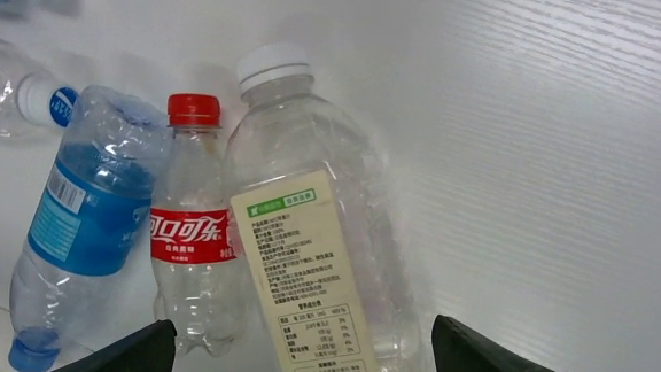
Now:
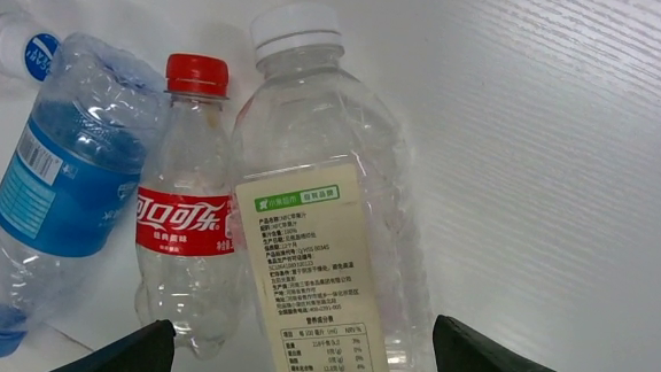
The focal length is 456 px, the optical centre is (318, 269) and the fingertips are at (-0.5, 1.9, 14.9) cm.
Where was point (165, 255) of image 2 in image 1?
[177, 264]
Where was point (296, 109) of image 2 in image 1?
[276, 130]
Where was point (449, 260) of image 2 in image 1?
[430, 251]
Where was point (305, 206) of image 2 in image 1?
[289, 208]
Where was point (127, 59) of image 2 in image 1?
[135, 102]
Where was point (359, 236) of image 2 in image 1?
[335, 230]
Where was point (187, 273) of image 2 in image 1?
[197, 279]
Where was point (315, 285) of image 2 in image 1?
[302, 275]
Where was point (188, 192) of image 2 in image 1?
[193, 208]
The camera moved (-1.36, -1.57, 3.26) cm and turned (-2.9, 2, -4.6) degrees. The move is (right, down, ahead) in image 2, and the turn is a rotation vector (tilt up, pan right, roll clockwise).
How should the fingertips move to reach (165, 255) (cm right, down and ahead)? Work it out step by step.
Match in image 1: (177, 264)
Lens distortion: small
With the camera's turn undone = (177, 264) rotated by (2.9, -2, 4.6) degrees = (161, 229)
Shift in y = 229 − 255 = -26 px
Pixels from centre = 229 − 269 = -40 px
Depth = (focal length × move down − pixels from centre × move ahead) ÷ shift = (456 × (-1.57) − (-40) × 3.26) ÷ (-26) = (-715.92 − (-130.4)) ÷ (-26) = -585.52 ÷ (-26) = 22.5 cm
Right of the camera = (x − centre x) × depth ÷ focal length = (165 − 318) × 22.5 ÷ 456 = -7.5 cm
Down from the camera = (y − centre y) × depth ÷ focal length = (255 − 269) × 22.5 ÷ 456 = -0.7 cm
From the fingertips = (right, down, depth) − fingertips = (-7.5, -0.7, 22.5) − (-0.5, 1.9, 14.9) = (-7.0, -2.6, 7.6) cm
Between the fingers? no
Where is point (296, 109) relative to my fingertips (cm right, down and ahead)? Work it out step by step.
Match in image 1: (276, 130)
Lens distortion: small
With the camera's turn undone = (276, 130) rotated by (2.9, -2, 4.6) degrees = (272, 100)
Shift in x = 272 − 296 = -24 px
Pixels from centre = 272 − 318 = -46 px
Depth = (focal length × move right − pixels from centre × move ahead) ÷ shift = (456 × (-1.36) − (-46) × 3.26) ÷ (-24) = (-620.16 − (-149.96)) ÷ (-24) = -470.2 ÷ (-24) = 19.6 cm
Right of the camera = (x − centre x) × depth ÷ focal length = (296 − 318) × 19.6 ÷ 456 = -0.9 cm
Down from the camera = (y − centre y) × depth ÷ focal length = (109 − 269) × 19.6 ÷ 456 = -6.9 cm
From the fingertips = (right, down, depth) − fingertips = (-0.9, -6.9, 19.6) − (-0.5, 1.9, 14.9) = (-0.4, -8.8, 4.7) cm
Between the fingers? no
